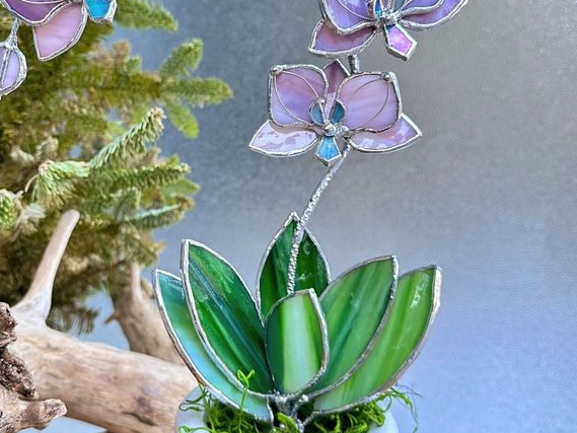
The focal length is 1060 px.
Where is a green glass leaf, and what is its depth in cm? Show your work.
Pixel: (225, 313)
Endpoints: (187, 240), (266, 392)
Span in the image = √((266 - 187)² + (392 - 240)²) = 171 px
Physical span ≈ 9.4 cm
Distance = focal length · physical span / span in the image = 1060 · 9.4 / 171 = 58.3 cm
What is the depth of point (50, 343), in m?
0.709
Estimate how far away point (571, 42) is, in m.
0.821
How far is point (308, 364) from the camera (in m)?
0.548
